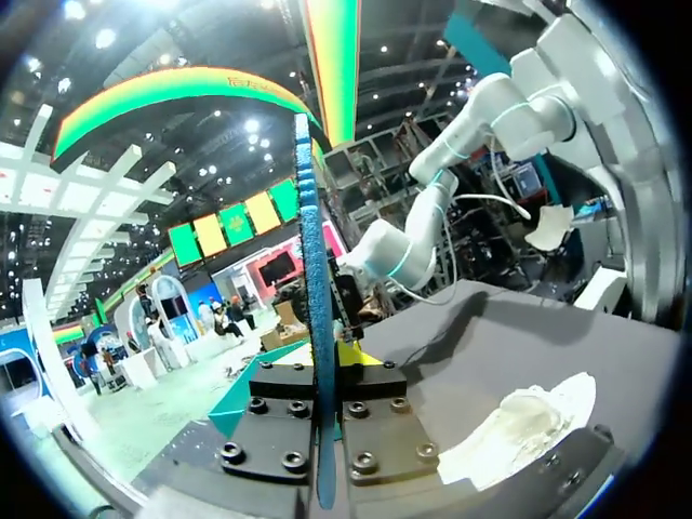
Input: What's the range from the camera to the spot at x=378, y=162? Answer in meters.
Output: ~2.40 meters
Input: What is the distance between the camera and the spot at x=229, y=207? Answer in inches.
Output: ~261 inches
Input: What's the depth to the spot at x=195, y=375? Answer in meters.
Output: ~3.57 meters
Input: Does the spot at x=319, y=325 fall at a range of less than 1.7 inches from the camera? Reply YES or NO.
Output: NO
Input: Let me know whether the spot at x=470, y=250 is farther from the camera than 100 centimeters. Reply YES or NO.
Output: YES
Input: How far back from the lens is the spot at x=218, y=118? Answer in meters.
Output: ~4.00 meters
